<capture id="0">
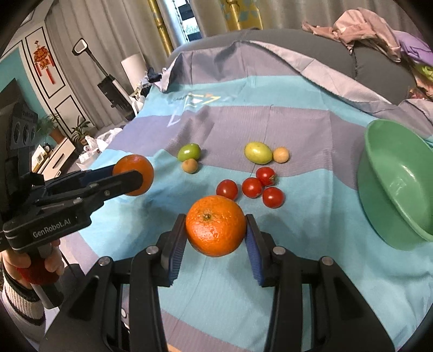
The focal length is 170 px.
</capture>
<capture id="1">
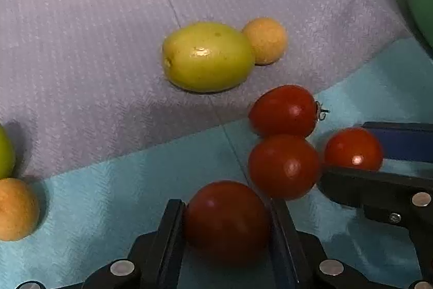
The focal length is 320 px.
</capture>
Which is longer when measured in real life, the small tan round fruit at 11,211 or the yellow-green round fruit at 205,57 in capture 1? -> yellow-green round fruit
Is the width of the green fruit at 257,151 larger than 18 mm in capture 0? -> Yep.
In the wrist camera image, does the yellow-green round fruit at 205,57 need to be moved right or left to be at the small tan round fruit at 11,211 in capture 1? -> left
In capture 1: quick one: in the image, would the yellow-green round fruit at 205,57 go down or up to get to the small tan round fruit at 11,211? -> down
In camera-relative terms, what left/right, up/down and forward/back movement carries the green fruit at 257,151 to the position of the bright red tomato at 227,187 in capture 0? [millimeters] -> left: 48 / down: 52 / back: 27
